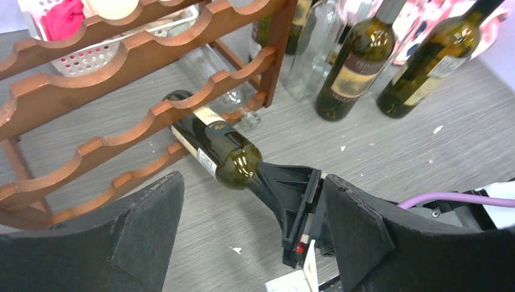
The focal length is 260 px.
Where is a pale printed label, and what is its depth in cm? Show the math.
Position in the image: (432, 83)
Edge pixels: (408, 105), (437, 78)
Apparent span = √((437 - 408)² + (105 - 78)²) = 40 px
Actual span ≈ 7.2 cm
Depth = focal length × actual span / apparent span = 260 × 7.2 / 40 = 46.8 cm
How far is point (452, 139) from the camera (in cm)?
56.3
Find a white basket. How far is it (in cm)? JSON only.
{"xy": [82, 62], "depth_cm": 48.7}
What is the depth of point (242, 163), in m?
0.355
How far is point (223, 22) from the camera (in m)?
0.296
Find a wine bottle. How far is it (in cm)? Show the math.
Position in the image: (447, 47)
Edge pixels: (425, 39), (455, 69)
Apparent span = √((455 - 425)² + (69 - 39)²) = 42 px
Actual span ≈ 7.1 cm
Depth = focal length × actual span / apparent span = 260 × 7.1 / 42 = 44.0 cm
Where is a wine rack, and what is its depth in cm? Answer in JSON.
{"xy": [47, 95], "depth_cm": 22.2}
